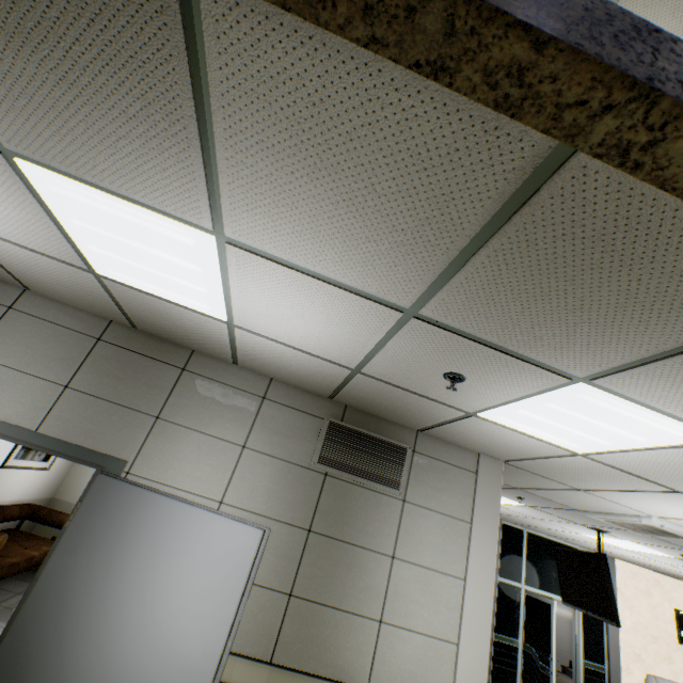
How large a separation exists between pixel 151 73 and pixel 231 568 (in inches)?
110

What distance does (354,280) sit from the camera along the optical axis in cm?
162

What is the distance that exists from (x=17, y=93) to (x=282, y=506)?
3.06 m

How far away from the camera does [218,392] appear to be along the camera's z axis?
10.8ft

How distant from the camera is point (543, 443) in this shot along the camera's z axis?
2840 mm

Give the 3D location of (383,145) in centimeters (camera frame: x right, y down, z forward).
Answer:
(12, -58, 100)

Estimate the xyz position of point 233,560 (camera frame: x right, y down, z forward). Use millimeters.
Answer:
(-776, 1570, 2445)

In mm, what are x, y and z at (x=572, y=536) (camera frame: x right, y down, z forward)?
(5061, 4266, 7480)

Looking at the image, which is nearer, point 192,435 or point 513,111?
point 513,111

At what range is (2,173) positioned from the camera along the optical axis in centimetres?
168

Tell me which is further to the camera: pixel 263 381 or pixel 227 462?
pixel 263 381

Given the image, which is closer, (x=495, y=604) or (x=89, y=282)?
(x=89, y=282)

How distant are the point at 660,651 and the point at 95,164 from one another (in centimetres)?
1391

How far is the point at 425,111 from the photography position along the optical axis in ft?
2.93

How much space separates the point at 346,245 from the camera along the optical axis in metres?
1.43

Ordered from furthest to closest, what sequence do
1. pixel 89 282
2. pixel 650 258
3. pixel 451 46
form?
pixel 89 282 → pixel 650 258 → pixel 451 46

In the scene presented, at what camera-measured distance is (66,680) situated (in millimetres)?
2176

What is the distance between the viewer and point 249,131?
1.09 meters

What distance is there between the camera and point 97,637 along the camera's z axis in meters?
2.27

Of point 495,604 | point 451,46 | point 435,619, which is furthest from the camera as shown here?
point 495,604

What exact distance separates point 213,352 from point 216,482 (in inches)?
46.0

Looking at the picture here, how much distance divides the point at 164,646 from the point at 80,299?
2735mm

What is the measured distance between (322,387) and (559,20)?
285 centimetres
